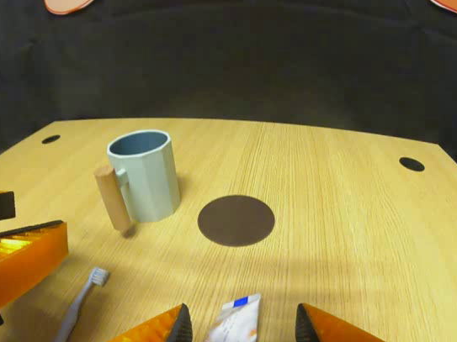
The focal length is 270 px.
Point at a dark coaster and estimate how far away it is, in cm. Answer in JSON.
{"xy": [234, 216], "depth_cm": 32.0}
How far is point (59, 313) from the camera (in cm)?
19.6
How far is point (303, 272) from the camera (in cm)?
25.3
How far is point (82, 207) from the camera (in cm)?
33.0
